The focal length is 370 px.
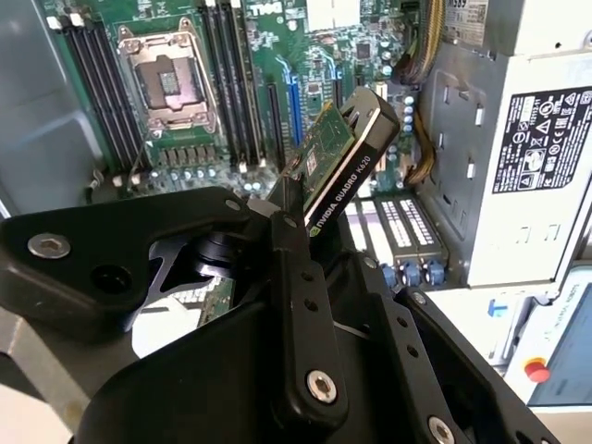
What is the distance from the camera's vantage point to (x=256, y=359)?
0.072 meters

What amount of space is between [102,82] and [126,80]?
2.3 cm

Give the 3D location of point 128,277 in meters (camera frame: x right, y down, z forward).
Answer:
(-0.032, 0.011, 0.071)

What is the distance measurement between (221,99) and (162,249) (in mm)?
290

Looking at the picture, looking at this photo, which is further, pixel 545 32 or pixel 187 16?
pixel 187 16

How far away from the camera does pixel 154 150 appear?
1.241 feet

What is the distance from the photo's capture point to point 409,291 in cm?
11.2

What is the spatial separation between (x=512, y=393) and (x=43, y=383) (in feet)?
0.318

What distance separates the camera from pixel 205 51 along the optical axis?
1.075 feet

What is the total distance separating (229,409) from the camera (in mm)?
61

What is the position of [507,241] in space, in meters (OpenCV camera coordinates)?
(0.153, 0.015, 0.262)

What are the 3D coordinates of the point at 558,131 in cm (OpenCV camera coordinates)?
(16.0, -5.4, 22.0)

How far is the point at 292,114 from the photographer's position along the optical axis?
0.357 m

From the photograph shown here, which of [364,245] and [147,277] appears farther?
[364,245]

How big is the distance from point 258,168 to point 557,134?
26.0 cm

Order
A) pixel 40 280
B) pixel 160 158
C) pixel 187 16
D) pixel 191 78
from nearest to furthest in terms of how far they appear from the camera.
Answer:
pixel 40 280 < pixel 187 16 < pixel 191 78 < pixel 160 158

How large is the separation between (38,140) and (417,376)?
341 millimetres

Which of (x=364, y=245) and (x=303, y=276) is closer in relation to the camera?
(x=303, y=276)

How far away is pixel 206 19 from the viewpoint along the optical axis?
0.312 m

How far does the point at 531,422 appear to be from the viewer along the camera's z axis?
78 millimetres

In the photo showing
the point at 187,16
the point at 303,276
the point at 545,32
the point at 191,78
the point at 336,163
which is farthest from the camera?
the point at 191,78

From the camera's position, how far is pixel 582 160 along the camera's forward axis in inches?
9.03

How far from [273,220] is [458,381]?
67 millimetres
